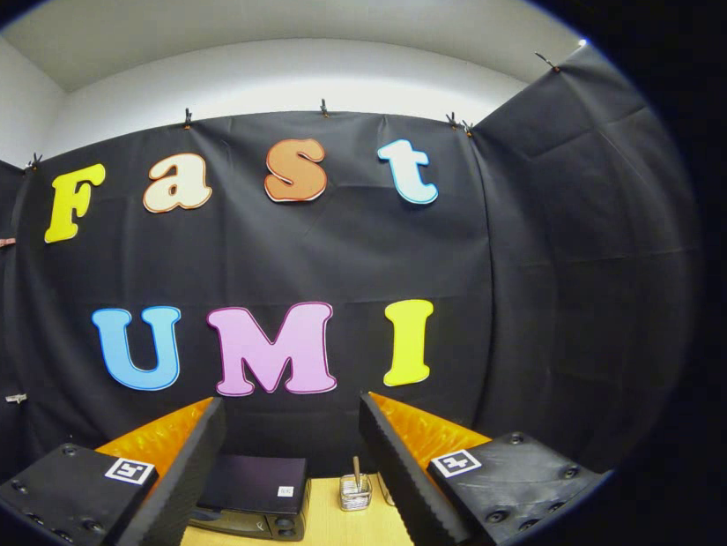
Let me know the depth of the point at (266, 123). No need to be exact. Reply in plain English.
Relative to the camera, the point at (266, 123) sits at a depth of 90 cm.
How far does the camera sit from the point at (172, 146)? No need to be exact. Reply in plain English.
Seen from the camera, the point at (172, 146) lies at a depth of 79 cm.
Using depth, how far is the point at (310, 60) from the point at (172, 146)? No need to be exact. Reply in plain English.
The segment joining the point at (310, 60) and the point at (172, 146) has a length of 96 cm.
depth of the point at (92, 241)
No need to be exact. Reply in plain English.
Seen from the camera, the point at (92, 241) lies at a depth of 66 cm.
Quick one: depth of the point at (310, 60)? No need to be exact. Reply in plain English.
In this image, the depth of the point at (310, 60) is roughly 109 cm.
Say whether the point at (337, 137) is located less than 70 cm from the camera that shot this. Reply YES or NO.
NO
